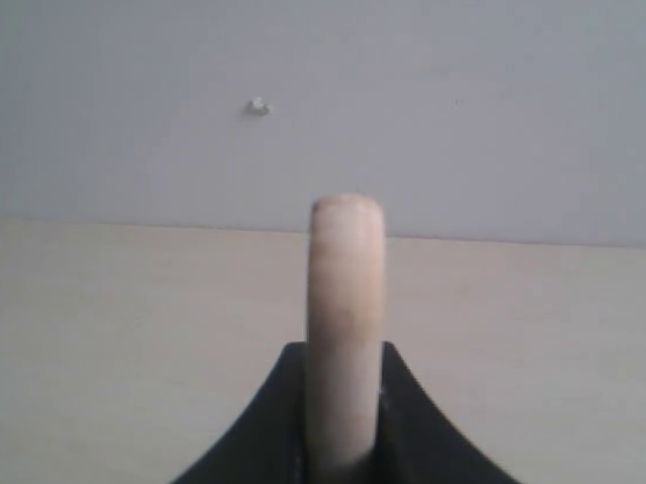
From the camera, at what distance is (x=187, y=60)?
501mm

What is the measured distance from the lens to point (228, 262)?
523 mm

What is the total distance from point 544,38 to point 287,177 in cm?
24.3

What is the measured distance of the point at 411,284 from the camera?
1.483ft

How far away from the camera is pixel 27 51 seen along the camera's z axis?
0.556 m

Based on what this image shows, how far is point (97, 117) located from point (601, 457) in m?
0.511

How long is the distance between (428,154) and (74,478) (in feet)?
1.094

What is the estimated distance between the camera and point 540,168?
44.2 cm

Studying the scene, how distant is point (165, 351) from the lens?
0.421 metres

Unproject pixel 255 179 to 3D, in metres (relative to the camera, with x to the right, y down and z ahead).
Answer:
(-0.064, -0.059, 0.540)

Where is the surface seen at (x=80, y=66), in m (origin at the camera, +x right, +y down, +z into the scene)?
(-0.228, -0.165, 0.544)

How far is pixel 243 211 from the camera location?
56.6 centimetres

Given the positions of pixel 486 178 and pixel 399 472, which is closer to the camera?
pixel 399 472

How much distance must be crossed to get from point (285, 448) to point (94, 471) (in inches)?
11.66

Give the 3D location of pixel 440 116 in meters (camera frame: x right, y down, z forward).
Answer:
(0.093, -0.099, 0.448)

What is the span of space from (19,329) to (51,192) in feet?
0.718

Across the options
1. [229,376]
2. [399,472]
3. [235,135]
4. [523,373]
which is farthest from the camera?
[235,135]

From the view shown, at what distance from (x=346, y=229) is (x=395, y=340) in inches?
12.77

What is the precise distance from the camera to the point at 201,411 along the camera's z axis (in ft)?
1.184

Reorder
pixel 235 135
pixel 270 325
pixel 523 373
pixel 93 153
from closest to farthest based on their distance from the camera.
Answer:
1. pixel 523 373
2. pixel 270 325
3. pixel 235 135
4. pixel 93 153

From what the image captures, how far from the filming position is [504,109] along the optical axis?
0.429 metres

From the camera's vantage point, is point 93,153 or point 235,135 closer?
point 235,135

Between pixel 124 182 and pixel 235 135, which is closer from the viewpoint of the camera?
pixel 235 135
